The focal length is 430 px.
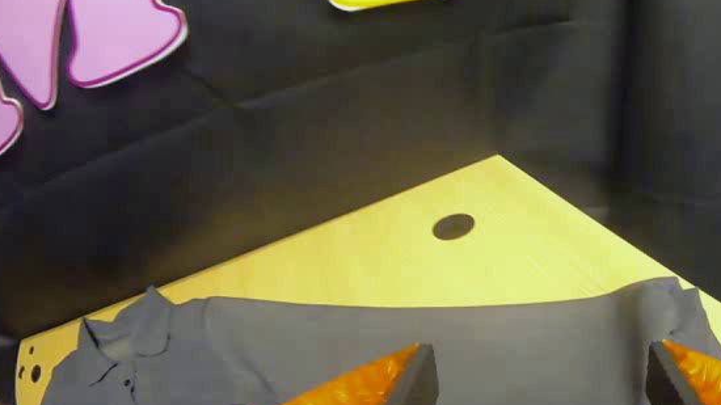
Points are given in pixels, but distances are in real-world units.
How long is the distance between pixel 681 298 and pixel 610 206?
41.7 centimetres

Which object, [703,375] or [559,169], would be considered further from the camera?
[559,169]

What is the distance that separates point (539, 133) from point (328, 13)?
38.5 cm

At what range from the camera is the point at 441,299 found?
39.9 cm

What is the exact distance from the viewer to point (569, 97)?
566 mm

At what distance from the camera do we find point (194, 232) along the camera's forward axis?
0.58m

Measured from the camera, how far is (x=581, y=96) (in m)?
0.56

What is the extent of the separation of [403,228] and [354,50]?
25.7 centimetres

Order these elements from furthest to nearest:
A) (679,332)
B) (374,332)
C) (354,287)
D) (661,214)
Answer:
(661,214), (354,287), (374,332), (679,332)

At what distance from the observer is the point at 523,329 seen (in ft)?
1.06

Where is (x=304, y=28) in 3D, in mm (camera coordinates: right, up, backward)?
(-79, 217, -446)

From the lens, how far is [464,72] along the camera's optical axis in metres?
0.54

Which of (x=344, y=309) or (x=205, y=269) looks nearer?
(x=344, y=309)

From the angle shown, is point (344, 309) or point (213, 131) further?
point (213, 131)

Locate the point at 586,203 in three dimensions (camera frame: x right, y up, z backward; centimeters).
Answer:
(38.5, -0.6, -64.7)

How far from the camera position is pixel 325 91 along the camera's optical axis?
505 mm

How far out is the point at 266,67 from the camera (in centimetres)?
46.5

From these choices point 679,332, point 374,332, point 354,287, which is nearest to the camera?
point 679,332

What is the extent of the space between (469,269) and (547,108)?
33.9cm

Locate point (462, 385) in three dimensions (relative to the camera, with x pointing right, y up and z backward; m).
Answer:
(0.067, -0.165, -0.299)

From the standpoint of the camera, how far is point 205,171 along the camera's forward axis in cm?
52.6

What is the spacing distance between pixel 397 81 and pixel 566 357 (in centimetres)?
41.2

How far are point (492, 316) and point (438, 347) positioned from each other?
0.192ft
